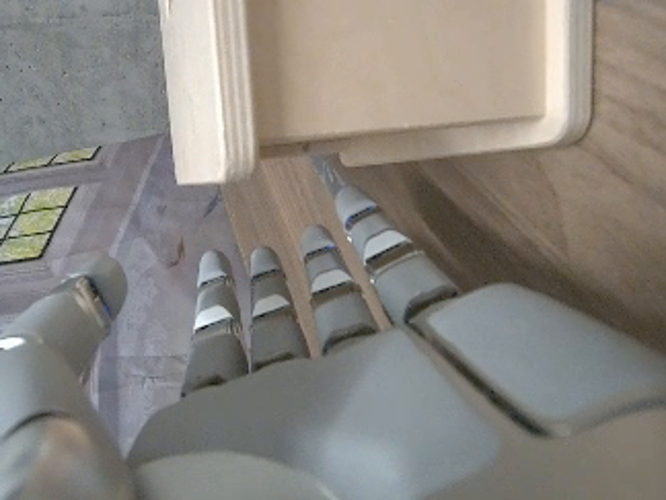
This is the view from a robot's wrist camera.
[request] Please estimate how far the box @ x=377, y=1 lies from the surface at x=502, y=83. [millimeters] Leave out the unit.
[reply] 45
[request] How far is the surface at x=389, y=435 located from the surface at x=239, y=120 (millimeters)? Leave out the unit.
[reply] 75
[request] How far does the surface at x=241, y=237 sit from the surface at x=564, y=165 (millimeters)? Leave out the unit.
[reply] 468
[request] Going by depth from the camera, is the surface at x=241, y=237 the nearer one relative to the surface at x=451, y=110? Write 1 for yes and 0 for no.
[reply] 0
